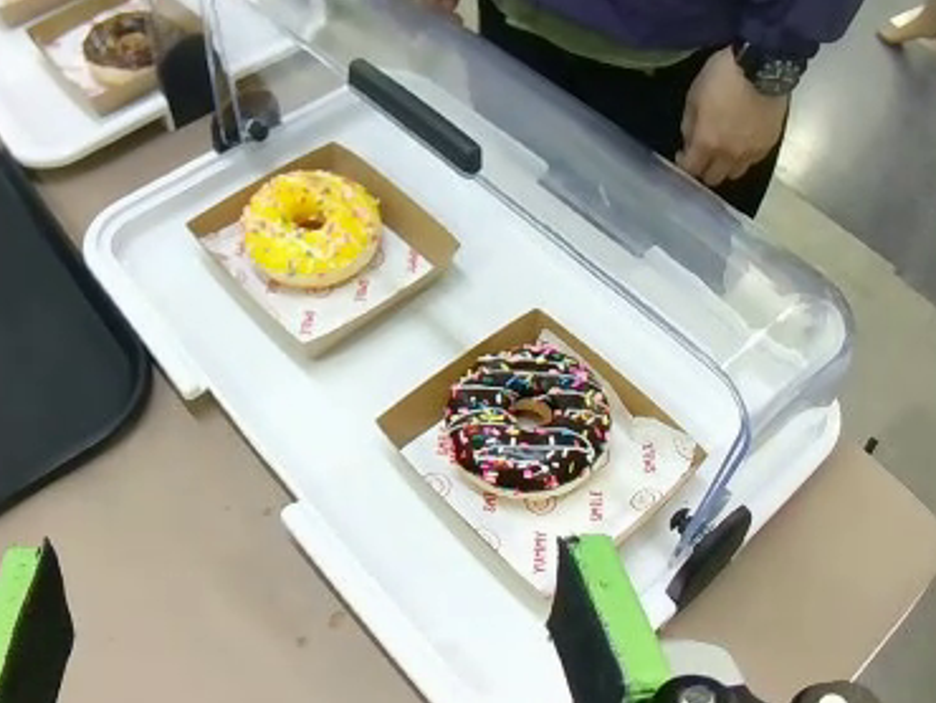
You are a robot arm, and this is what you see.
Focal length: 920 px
Q: Scrolling through this picture from its lower end, which of the crumb-topped donut located at 312,226 or the chocolate donut located at 527,415 do you come across first?
A: the chocolate donut
Q: Which word wrongly describes where the chocolate donut located at 527,415 is relative to the crumb-topped donut located at 312,226, right or left?
A: left
Q: In a horizontally flipped print of this photo, which half, right or left, should you tell a friend to check for the crumb-topped donut located at 312,226?
A: right
